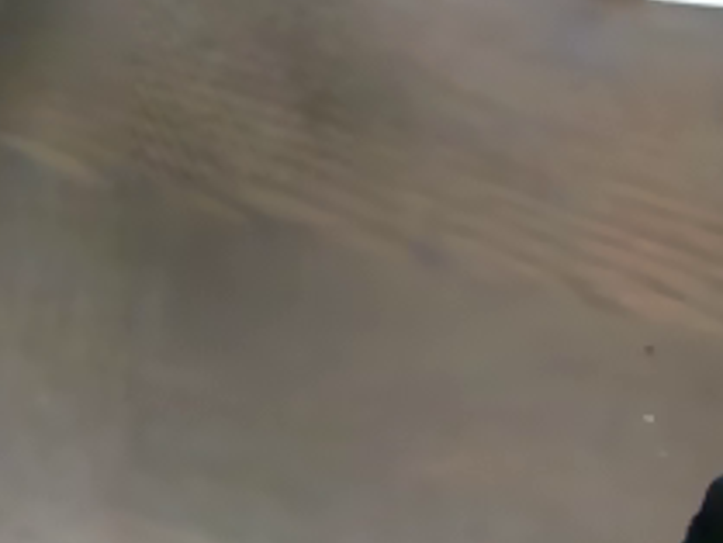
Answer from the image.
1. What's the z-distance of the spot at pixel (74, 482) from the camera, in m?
Maybe 0.530 m.
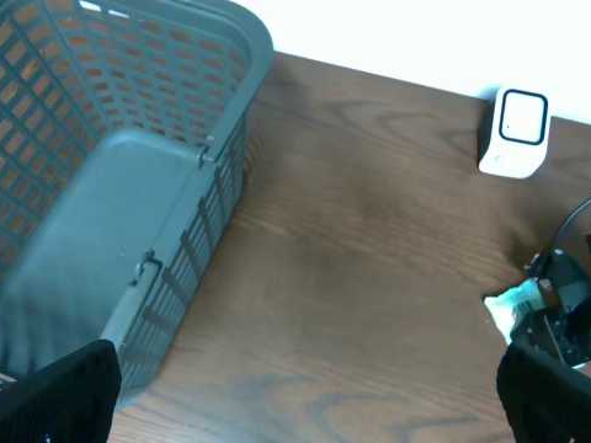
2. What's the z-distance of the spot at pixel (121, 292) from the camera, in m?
Maybe 0.528 m.
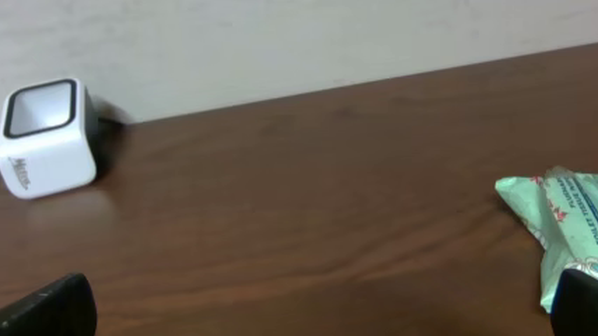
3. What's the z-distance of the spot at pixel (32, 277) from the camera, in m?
Maybe 0.386 m.
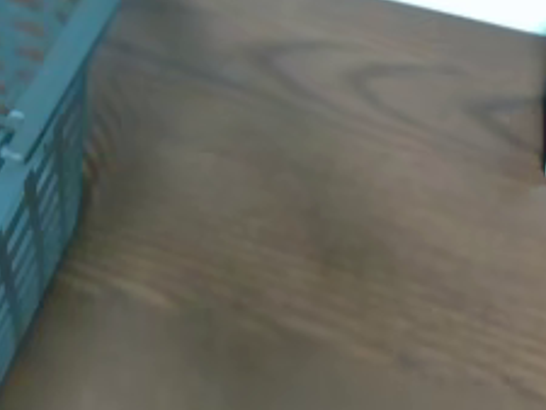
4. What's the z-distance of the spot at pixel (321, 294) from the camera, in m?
Maybe 0.607 m.
